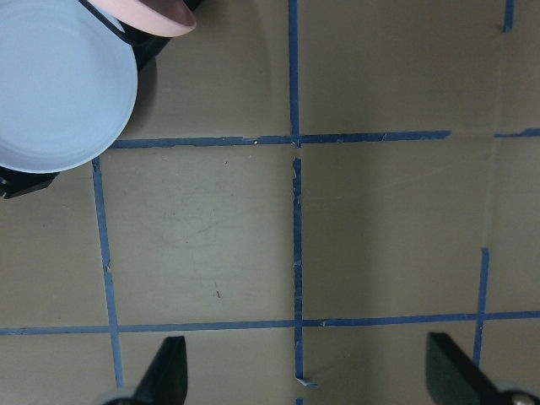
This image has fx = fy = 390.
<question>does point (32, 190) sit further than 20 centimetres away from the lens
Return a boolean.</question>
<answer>True</answer>
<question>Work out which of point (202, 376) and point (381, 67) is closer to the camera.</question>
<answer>Point (381, 67).</answer>
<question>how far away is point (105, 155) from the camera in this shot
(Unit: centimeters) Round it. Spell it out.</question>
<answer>Forty-seven centimetres.</answer>
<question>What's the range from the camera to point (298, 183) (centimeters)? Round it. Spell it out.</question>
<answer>Forty-eight centimetres.</answer>
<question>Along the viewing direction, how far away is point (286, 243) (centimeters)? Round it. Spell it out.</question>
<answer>Fifty centimetres.</answer>
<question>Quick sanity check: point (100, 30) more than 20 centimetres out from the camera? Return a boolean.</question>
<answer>True</answer>
